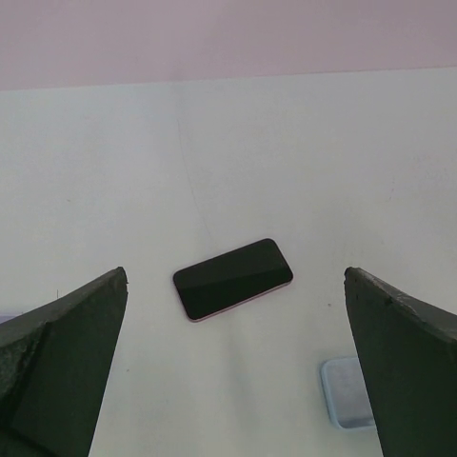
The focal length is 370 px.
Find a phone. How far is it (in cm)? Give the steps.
Location: (215, 285)
Endpoints: (181, 299), (283, 258)
Span in pixels = √((283 − 181)² + (299 − 258)²) = 110 px
True span ≈ 14.5 cm
Depth = focal length × true span / span in pixels = 370 × 14.5 / 110 = 48.8 cm
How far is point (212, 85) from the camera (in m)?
0.669
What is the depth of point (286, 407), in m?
0.413
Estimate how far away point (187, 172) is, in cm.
56.5
